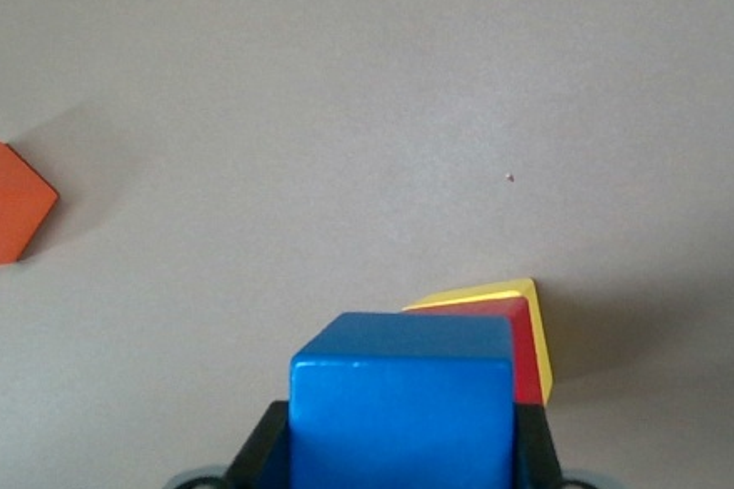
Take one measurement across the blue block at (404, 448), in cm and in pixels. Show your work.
Actual size ≈ 4.8 cm
Endpoints: (289, 448), (512, 448)
Apparent size = 512 - 289 = 223 px
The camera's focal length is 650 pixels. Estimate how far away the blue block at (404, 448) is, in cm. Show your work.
Depth = focal length × actual size / apparent size = 650 × 4.8 / 223 = 14.0 cm
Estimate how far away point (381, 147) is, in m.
0.313
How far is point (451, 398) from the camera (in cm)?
13.6
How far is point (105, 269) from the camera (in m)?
0.350
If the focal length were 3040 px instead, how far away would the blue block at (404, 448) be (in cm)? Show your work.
Depth = focal length × actual size / apparent size = 3040 × 4.8 / 223 = 65.4 cm
